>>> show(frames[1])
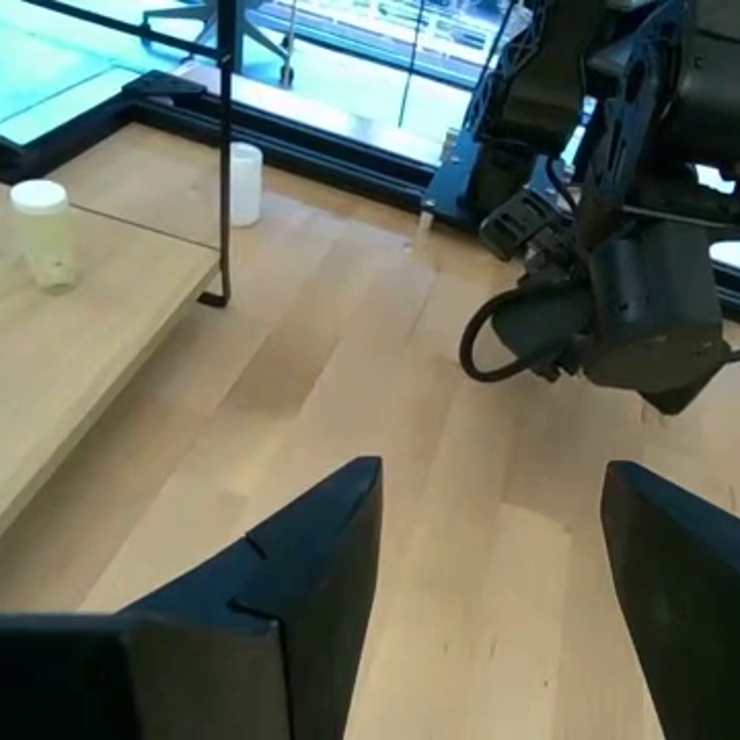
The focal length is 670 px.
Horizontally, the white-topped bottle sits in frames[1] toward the left.
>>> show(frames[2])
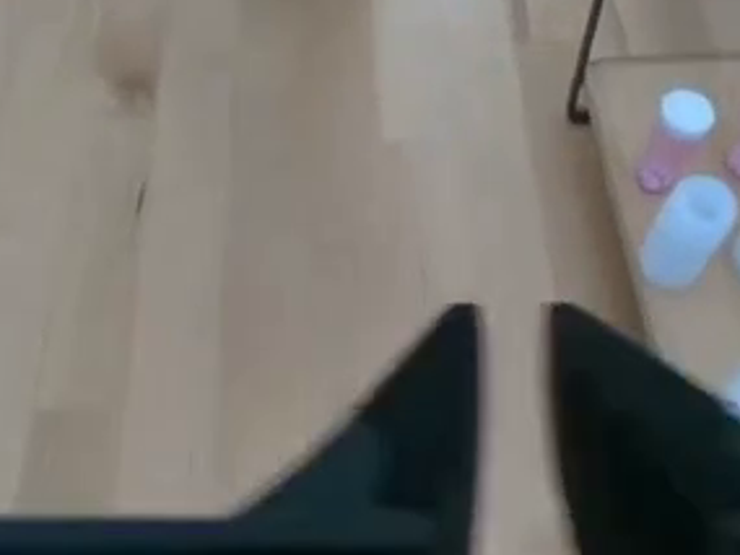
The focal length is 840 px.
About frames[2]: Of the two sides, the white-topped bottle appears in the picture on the right.
